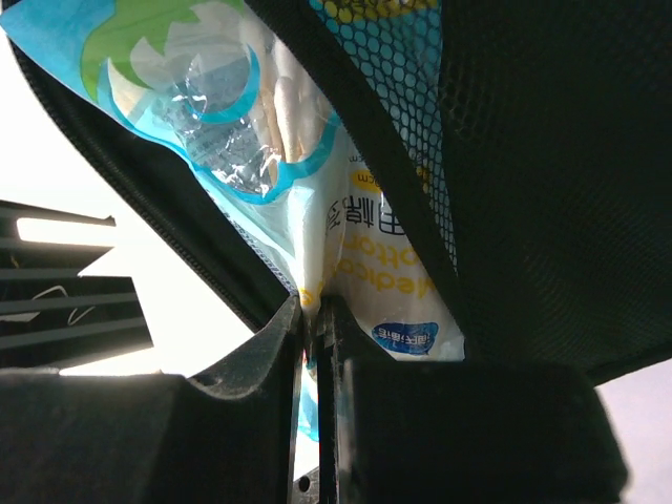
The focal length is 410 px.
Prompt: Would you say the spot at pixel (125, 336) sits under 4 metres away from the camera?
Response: Yes.

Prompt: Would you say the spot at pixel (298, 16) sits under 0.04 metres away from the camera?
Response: No.

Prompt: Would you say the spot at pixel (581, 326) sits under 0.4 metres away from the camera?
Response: Yes.

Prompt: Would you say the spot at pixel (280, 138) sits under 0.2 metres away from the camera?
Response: Yes.

